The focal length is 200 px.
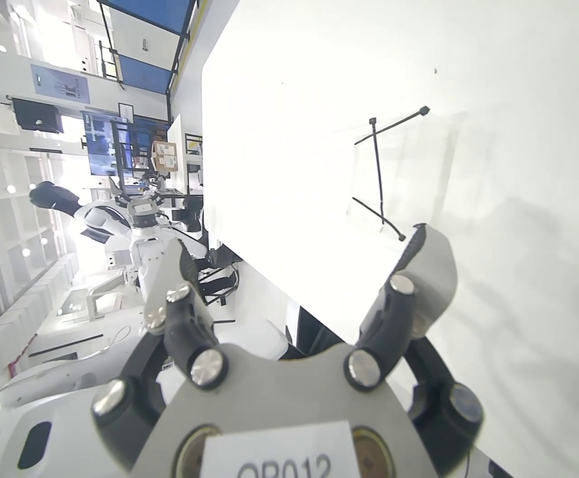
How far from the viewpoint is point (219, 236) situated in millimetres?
735

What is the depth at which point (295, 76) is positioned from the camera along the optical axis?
0.318m

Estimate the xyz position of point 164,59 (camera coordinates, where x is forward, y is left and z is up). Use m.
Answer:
(3.308, 2.278, 2.704)

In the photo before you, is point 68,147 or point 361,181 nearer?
point 361,181

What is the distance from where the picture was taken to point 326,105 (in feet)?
0.887

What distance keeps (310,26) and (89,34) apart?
5.052 metres

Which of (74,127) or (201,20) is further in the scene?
(74,127)

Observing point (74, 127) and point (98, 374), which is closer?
point (98, 374)

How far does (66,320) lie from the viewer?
360.3 centimetres

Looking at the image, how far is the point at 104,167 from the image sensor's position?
11.387ft

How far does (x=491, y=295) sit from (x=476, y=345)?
0.138 ft

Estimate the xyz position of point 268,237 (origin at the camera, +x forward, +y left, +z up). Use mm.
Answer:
(435, 75, -28)

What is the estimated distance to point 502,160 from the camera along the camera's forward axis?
139mm

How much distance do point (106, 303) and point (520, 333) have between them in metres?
5.542

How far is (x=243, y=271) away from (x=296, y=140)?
205.7cm

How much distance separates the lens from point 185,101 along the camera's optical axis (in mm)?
3445

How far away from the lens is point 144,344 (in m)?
0.075
